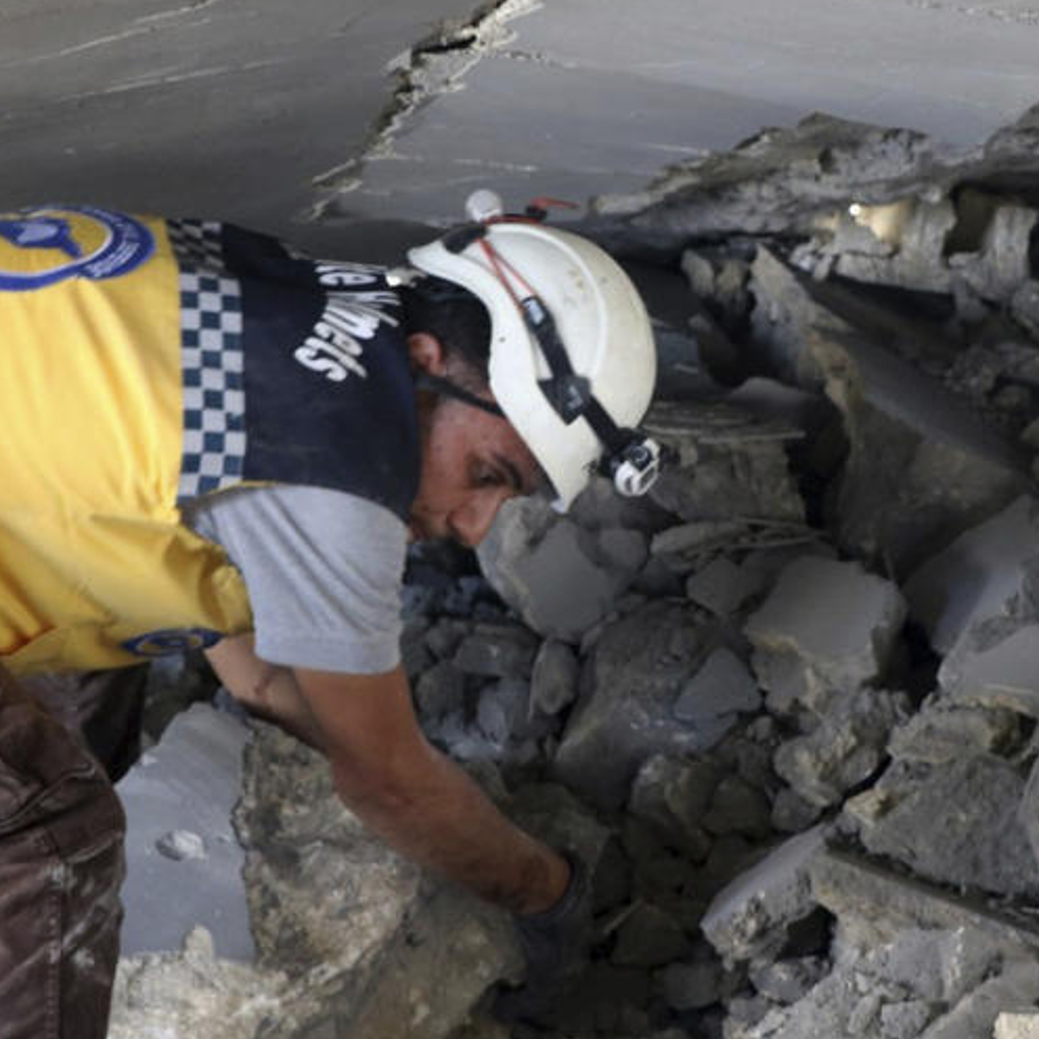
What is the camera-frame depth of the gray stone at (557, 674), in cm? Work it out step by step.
Edge pixels: (558, 641), (548, 718)
Real size across the line of sight ≈ 16.6 cm
Size in pixels = √((558 - 548)² + (718 - 641)²) = 78 px
Focal length ≈ 1860 px
Distance from the camera = focal length · real size / size in pixels = 1860 · 16.6 / 78 = 395.8 cm
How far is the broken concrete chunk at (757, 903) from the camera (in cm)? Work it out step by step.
Edge pixels: (704, 938), (830, 828)
Real size across the line of sight ≈ 29.2 cm
Size in pixels = √((830 - 704)² + (938 - 828)²) = 167 px
Distance from the camera = focal length · real size / size in pixels = 1860 · 29.2 / 167 = 325.2 cm
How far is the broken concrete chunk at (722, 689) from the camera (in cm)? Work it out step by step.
Edge pixels: (673, 704), (761, 704)
Real size across the line of sight ≈ 18.0 cm
Size in pixels = 761 - 673 = 88 px
Distance from the camera = focal length · real size / size in pixels = 1860 · 18.0 / 88 = 380.5 cm
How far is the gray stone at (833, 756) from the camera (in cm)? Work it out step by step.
Edge pixels: (897, 691), (806, 802)
Real size across the line of sight ≈ 27.9 cm
Size in pixels = √((897 - 806)² + (802 - 691)²) = 144 px
Distance from the camera = focal length · real size / size in pixels = 1860 · 27.9 / 144 = 360.4 cm
